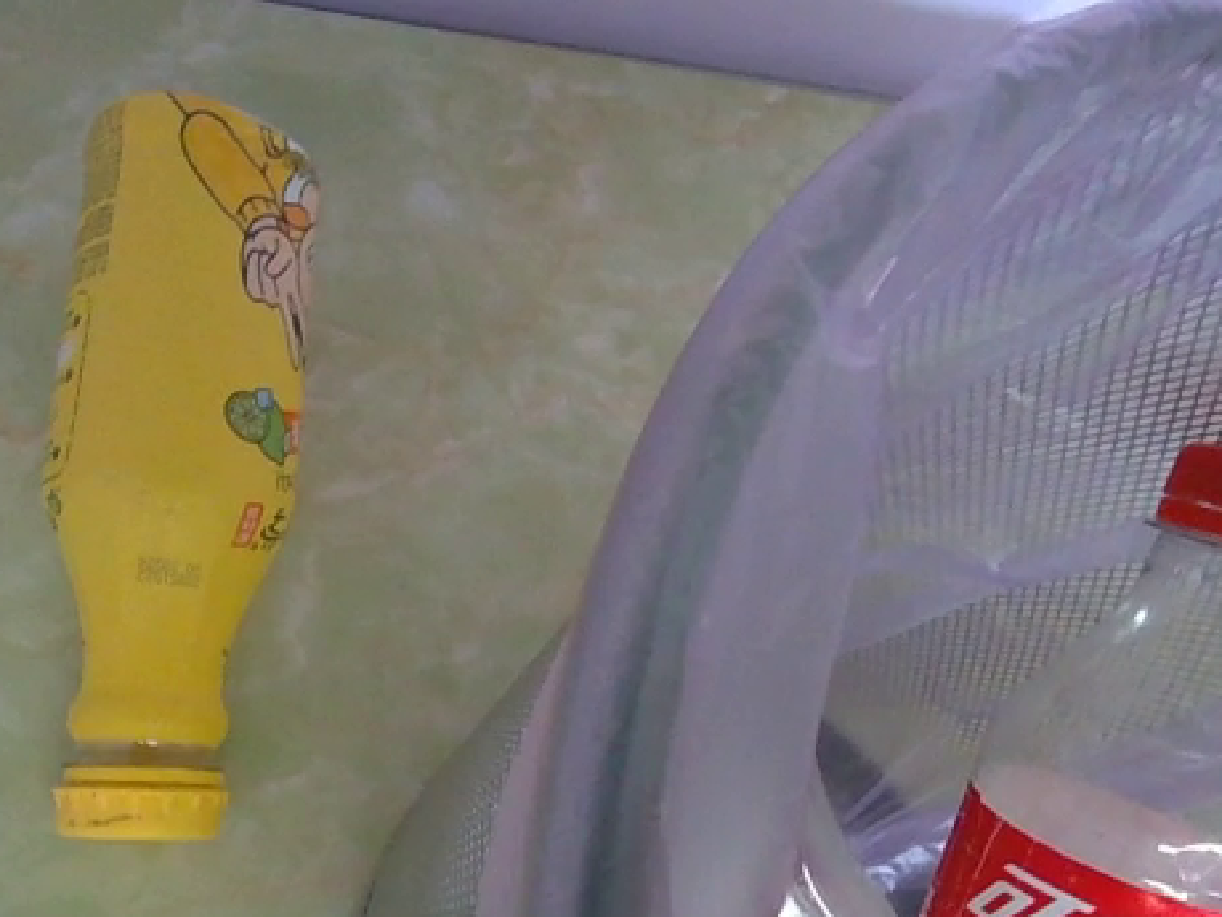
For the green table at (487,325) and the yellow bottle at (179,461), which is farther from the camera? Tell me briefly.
Looks like the green table.

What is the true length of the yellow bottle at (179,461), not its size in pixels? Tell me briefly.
20.6 cm or so.

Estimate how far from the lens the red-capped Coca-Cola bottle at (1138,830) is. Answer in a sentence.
The red-capped Coca-Cola bottle at (1138,830) sits about 20.2 cm away.

